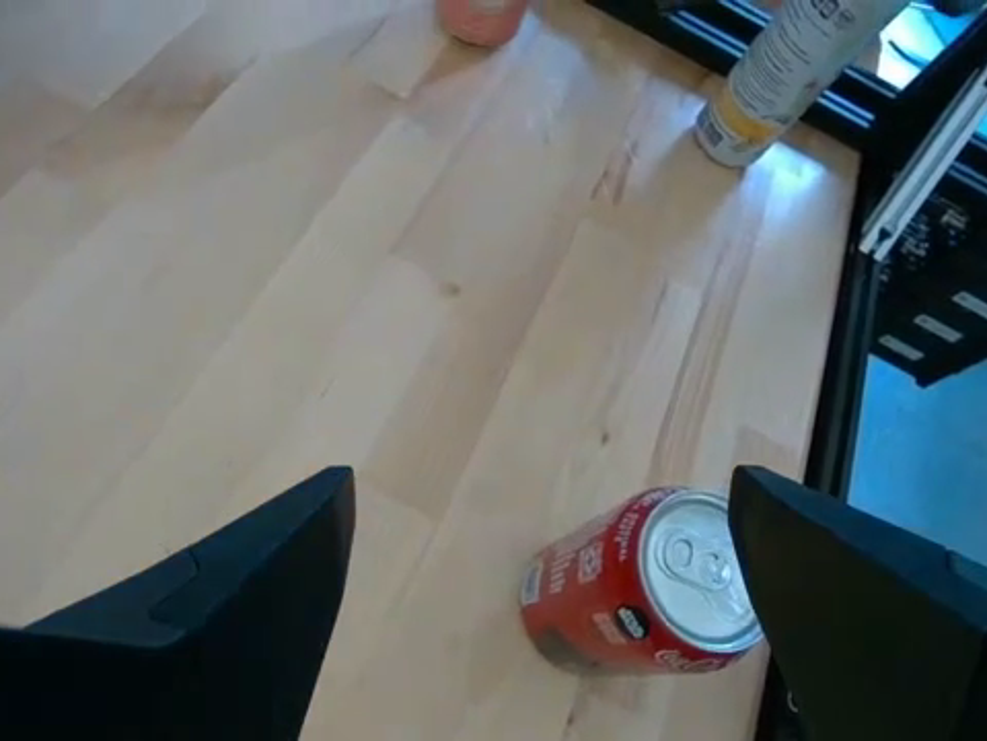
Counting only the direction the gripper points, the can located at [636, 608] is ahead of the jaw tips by 0.086 metres.
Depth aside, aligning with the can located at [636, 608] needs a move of 0.044 metres to the right and 0.093 metres down.
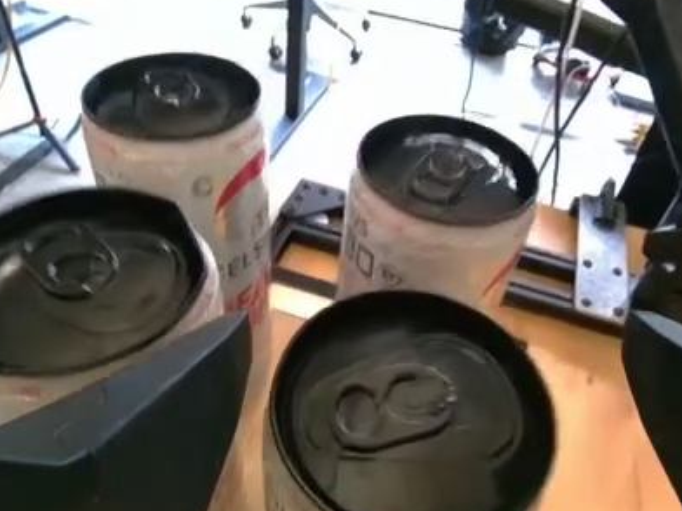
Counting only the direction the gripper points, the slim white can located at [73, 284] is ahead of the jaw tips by 0.007 metres.
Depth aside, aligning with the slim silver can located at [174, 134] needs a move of 0.068 metres to the left and 0.028 metres up.
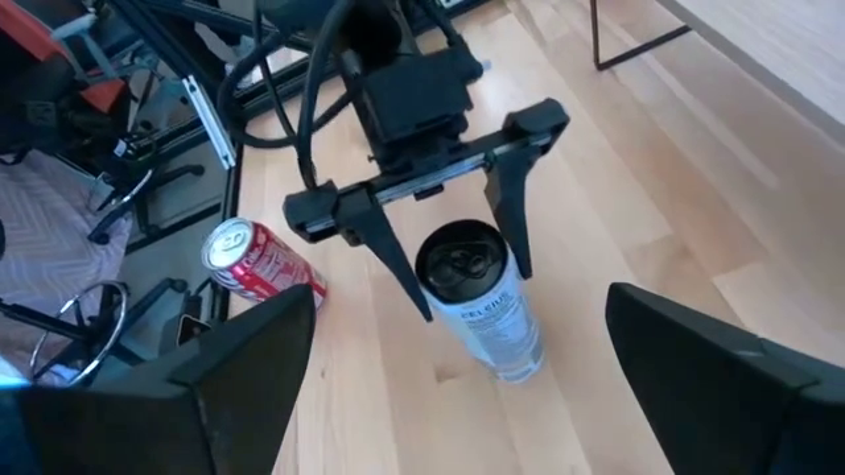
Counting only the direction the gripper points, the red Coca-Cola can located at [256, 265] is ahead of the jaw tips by 0.250 metres.
